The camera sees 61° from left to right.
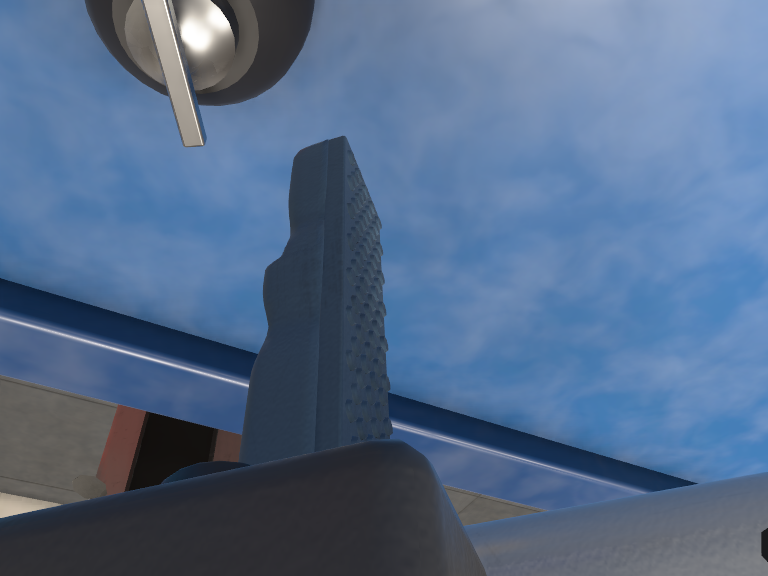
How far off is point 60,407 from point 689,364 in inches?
71.04

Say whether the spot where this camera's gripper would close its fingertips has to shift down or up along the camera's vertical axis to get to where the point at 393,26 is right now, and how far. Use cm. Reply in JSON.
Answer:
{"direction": "up", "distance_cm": 7.5}

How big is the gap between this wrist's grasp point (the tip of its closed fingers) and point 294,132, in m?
0.149

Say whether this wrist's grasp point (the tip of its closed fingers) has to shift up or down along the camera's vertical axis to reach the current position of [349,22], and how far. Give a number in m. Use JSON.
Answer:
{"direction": "up", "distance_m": 0.076}

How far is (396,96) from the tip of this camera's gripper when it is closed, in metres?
0.141

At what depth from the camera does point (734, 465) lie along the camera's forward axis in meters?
0.470

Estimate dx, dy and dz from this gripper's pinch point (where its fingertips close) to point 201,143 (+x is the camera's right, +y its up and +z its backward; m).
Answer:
(-0.053, 0.022, -0.068)

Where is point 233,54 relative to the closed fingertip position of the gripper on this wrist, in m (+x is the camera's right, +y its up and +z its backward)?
(-0.042, 0.048, -0.064)

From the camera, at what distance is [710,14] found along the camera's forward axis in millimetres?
247

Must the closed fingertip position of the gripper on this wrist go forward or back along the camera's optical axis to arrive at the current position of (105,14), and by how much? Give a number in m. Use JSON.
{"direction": "forward", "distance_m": 0.068}

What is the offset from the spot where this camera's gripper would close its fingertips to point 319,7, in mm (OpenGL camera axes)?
(-20, 79, -105)

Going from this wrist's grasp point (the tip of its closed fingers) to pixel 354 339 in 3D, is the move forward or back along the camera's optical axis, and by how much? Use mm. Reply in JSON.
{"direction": "back", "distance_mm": 42}

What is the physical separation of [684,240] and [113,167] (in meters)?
0.268

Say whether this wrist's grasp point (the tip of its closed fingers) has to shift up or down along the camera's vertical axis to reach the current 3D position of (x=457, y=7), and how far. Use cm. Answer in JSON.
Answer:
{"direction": "up", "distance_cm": 8.0}

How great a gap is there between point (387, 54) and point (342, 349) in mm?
192

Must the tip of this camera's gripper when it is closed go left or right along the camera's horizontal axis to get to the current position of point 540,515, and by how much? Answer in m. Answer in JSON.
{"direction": "right", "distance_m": 0.017}

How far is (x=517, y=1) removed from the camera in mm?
241

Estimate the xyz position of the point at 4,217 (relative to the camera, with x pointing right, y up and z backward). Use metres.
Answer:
(-0.172, 0.032, -0.298)

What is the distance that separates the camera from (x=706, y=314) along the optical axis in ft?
1.181

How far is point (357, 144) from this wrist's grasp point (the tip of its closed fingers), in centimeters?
14.9
